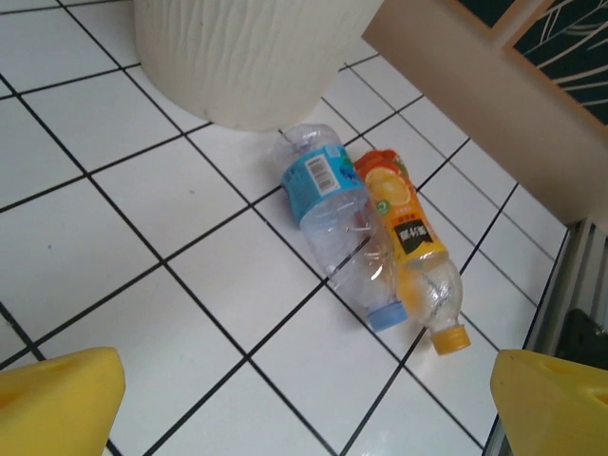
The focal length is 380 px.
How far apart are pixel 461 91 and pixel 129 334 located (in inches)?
24.06

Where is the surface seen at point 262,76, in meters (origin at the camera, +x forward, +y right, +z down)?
(0.342, -0.036, -0.140)

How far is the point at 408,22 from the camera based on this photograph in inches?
24.45

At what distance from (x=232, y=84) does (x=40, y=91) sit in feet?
0.561

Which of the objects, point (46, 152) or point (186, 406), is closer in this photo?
point (186, 406)

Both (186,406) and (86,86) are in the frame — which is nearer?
(186,406)

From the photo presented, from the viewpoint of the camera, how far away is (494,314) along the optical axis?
1.346 ft

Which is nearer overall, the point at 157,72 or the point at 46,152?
the point at 46,152

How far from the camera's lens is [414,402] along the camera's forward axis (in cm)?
32.0

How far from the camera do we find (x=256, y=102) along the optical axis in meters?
0.370

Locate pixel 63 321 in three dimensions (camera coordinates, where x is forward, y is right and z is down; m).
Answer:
(0.251, -0.161, 0.062)

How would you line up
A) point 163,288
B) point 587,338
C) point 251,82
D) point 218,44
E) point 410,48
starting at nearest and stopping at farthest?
point 163,288 < point 218,44 < point 251,82 < point 587,338 < point 410,48

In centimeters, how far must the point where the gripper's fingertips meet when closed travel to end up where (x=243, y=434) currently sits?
20.1

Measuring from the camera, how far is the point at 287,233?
0.359 m

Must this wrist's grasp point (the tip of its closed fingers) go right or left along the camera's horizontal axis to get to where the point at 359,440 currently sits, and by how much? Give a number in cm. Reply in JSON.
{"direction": "right", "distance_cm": 4.3}

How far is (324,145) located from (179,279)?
169 mm

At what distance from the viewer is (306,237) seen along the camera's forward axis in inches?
13.29

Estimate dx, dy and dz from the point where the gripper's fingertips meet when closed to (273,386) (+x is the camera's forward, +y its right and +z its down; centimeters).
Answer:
(18.8, -2.3, 8.3)

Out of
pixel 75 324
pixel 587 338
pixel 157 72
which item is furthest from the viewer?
pixel 587 338

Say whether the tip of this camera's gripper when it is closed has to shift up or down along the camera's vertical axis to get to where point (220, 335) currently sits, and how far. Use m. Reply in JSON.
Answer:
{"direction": "down", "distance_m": 0.046}

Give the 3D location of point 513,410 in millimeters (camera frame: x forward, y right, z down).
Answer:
(86, 49, 42)

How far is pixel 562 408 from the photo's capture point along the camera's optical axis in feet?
0.232

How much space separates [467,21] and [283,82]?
0.390 meters

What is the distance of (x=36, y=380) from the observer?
0.072m

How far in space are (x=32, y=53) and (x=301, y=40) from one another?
0.257 m

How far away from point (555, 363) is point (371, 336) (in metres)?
0.264

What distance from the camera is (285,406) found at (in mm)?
278
